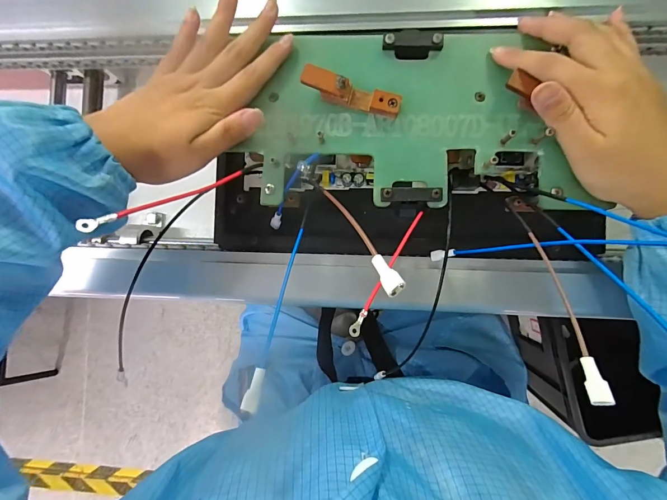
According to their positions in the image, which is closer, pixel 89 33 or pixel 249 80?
pixel 249 80

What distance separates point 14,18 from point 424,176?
1.419ft

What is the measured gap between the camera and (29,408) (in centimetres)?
117.4

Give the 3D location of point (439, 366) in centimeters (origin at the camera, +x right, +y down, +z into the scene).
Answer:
(12.6, 13.9, 40.2)

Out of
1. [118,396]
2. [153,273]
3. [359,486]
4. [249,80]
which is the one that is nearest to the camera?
[359,486]

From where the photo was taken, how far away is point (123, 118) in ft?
0.76

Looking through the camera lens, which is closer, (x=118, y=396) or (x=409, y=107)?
(x=409, y=107)

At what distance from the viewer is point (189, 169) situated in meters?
0.24

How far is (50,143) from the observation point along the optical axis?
19.2 cm

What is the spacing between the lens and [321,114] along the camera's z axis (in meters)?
0.26

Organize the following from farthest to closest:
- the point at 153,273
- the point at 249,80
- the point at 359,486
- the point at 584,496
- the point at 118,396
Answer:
the point at 118,396 → the point at 153,273 → the point at 249,80 → the point at 584,496 → the point at 359,486

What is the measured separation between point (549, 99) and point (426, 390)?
25.1 cm

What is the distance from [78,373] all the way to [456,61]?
1.43 metres

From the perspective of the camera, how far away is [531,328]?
35.75 inches

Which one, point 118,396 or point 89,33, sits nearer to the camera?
point 89,33

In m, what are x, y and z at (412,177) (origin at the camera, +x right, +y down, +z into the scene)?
(0.060, -0.055, 0.256)

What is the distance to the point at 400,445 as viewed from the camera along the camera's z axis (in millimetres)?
221

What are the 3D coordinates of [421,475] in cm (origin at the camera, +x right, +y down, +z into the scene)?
(5.4, 13.8, 20.6)

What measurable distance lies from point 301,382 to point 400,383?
0.476 feet

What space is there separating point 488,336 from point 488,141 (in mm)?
304

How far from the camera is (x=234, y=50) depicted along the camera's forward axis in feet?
0.82

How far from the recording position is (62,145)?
0.20 metres

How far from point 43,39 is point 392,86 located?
36.7 cm
